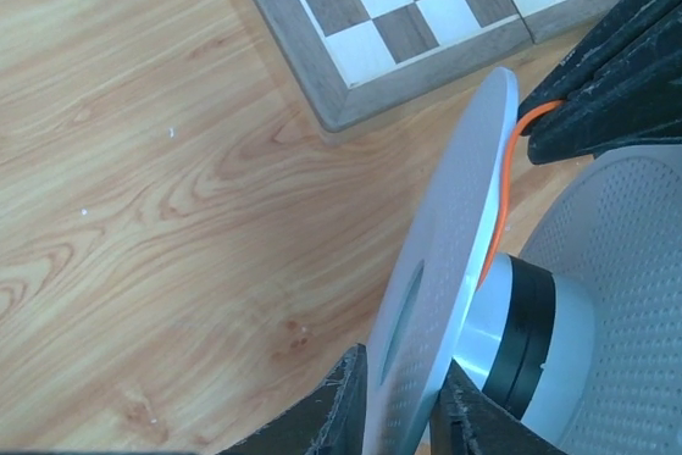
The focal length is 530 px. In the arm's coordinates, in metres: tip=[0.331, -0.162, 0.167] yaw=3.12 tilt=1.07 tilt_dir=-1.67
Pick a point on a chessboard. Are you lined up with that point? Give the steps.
Chessboard: at (372, 50)
Going straight down, the gripper lands at: (397, 358)
Gap right in the image ≈ 0.002 m
Gap up in the image ≈ 0.183 m
Image right, in the arm's axes = (cos(yaw), sin(yaw)) = (cos(3.12), sin(3.12)) = (-1.000, 0.022)
Image up, in the arm's axes = (-sin(yaw), cos(yaw)) = (-0.022, -1.000)
Move = gap right × image right + gap up × image up = 0.002 × (-1.000, 0.022) + 0.183 × (-0.022, -1.000) = (-0.006, -0.183) m
New position = tip + move = (0.331, -0.162) + (-0.006, -0.183) = (0.325, -0.345) m
Distance to move = √((-0.006)² + (-0.183)²) = 0.183 m
Lined up (within 0.02 m)? 0.183 ≥ 0.02, so no
